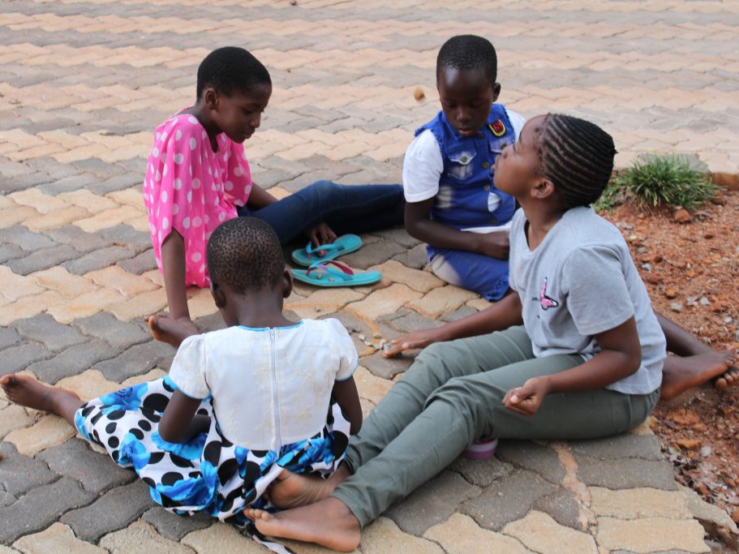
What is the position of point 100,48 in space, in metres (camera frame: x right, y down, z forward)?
(-2.33, -1.98, 7.35)

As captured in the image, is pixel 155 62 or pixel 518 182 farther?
pixel 155 62

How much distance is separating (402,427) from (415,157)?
4.21 feet

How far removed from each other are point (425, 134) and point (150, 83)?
363cm

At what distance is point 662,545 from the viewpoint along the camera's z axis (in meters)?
2.21

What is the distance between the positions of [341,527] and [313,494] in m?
0.12

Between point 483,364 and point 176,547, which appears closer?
point 176,547

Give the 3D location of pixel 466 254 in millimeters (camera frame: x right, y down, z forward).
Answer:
(402, -94, 3509)

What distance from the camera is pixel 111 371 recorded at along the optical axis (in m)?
2.96

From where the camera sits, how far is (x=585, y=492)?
7.89ft

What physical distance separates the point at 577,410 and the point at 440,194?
1273 millimetres

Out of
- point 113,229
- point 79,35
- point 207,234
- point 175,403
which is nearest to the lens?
point 175,403

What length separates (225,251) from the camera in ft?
6.84

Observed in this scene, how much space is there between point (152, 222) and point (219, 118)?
490mm

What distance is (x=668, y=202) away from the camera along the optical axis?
4.21 m

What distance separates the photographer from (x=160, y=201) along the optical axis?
317cm

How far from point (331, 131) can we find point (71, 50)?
310cm

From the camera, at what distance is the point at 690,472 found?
273cm

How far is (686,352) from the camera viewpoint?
300 cm

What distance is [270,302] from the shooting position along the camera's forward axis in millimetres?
2114

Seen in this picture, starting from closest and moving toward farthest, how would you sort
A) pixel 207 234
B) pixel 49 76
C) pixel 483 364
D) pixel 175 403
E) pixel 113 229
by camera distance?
1. pixel 175 403
2. pixel 483 364
3. pixel 207 234
4. pixel 113 229
5. pixel 49 76

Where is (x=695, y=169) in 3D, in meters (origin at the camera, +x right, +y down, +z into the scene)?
(1.69, -0.56, 4.41)

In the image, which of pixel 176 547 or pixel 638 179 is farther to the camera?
pixel 638 179
